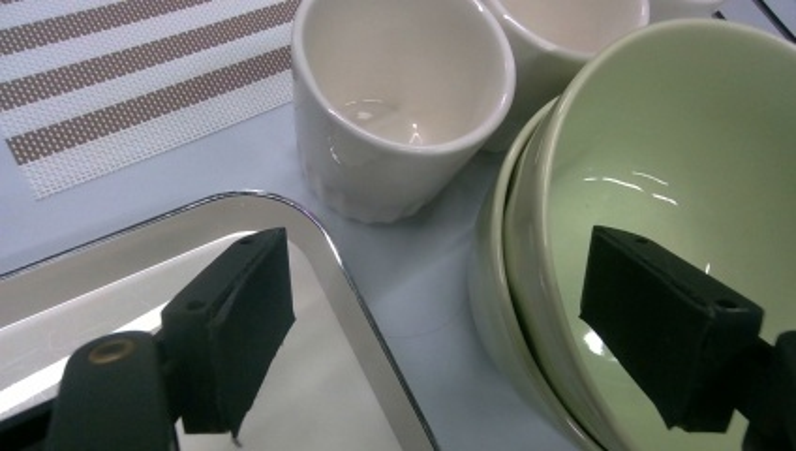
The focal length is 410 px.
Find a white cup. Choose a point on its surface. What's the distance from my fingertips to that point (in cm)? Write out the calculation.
Where the fingertips would meet: at (433, 252), depth ≈ 11.4 cm
White cup: at (404, 62), depth ≈ 15.1 cm
Ahead = object depth - fingertip depth = 15.1 - 11.4 = 3.7 cm
Right of the fingertips ≈ -0.7 cm
Down from the fingertips ≈ -6.8 cm
Straight-line distance = sqrt(ahead^2 + right^2 + down^2) = sqrt(3.7^2 + (-0.7)^2 + (-6.8)^2) = 7.8 cm
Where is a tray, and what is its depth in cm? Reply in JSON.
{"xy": [335, 403], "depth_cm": 13.7}
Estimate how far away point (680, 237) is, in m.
0.15
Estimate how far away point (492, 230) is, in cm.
10.6
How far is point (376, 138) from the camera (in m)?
0.10
